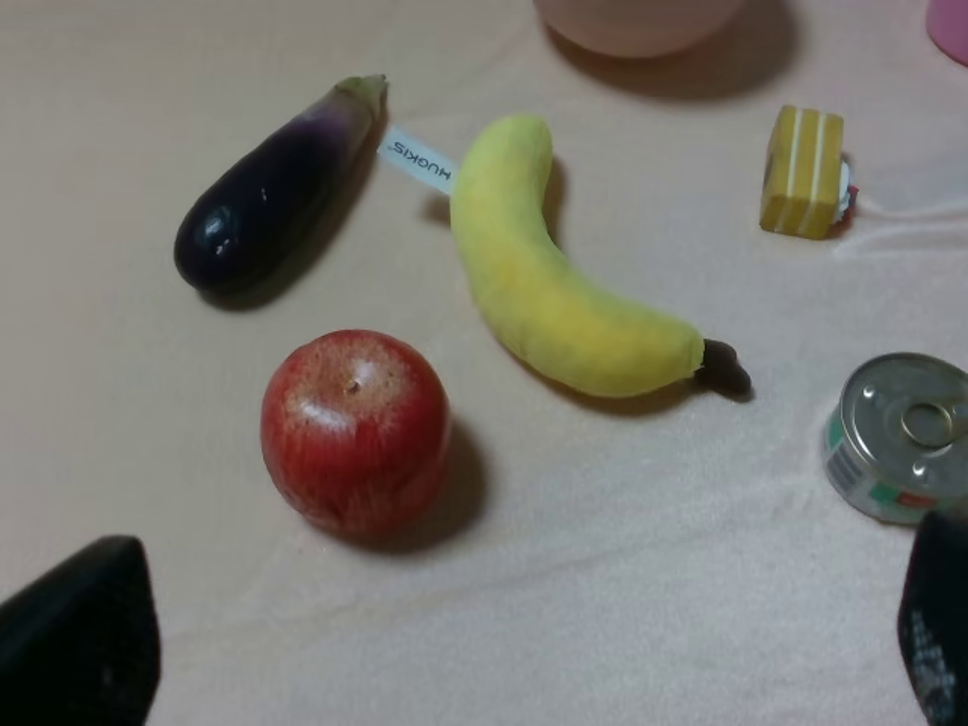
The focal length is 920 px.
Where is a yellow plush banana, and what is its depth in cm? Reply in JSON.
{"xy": [545, 297], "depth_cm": 38.8}
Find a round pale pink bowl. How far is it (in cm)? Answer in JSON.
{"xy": [634, 23], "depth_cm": 48.8}
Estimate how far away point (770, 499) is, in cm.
38.9
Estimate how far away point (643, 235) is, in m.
0.467
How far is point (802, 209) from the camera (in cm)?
45.0
